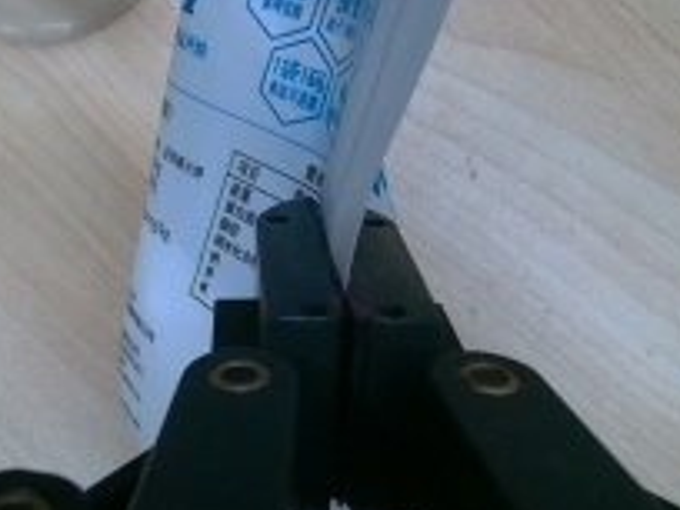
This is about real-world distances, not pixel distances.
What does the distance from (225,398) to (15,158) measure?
6.55 inches

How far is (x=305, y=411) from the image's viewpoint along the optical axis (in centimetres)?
8.2

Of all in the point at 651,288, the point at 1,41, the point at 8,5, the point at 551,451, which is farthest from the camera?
the point at 651,288

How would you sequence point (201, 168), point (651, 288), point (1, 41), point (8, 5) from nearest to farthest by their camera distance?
point (201, 168) → point (8, 5) → point (1, 41) → point (651, 288)

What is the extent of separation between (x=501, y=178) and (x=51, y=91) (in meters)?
0.140

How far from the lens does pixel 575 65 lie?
0.237m

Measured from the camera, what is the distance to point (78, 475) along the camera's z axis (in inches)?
7.76

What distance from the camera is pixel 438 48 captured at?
9.08 inches

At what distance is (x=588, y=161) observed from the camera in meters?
0.233

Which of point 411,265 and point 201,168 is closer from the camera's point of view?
point 411,265

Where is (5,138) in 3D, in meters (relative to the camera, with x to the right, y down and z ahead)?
(-0.100, -0.035, 0.206)

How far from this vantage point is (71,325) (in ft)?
0.663

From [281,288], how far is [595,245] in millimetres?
166

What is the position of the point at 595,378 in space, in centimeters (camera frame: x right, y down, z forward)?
(7.4, 3.6, 22.4)

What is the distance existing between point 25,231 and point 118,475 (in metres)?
0.155

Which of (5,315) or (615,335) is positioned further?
(615,335)

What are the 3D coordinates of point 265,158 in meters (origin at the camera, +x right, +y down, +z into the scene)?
(-0.014, -0.018, 0.131)

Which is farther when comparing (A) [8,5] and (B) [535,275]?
(B) [535,275]

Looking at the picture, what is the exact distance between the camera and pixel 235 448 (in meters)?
0.063

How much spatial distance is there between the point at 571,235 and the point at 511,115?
0.135ft

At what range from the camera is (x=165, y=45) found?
0.217 meters

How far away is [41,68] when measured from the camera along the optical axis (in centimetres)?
21.1

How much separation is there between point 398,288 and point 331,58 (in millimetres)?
50
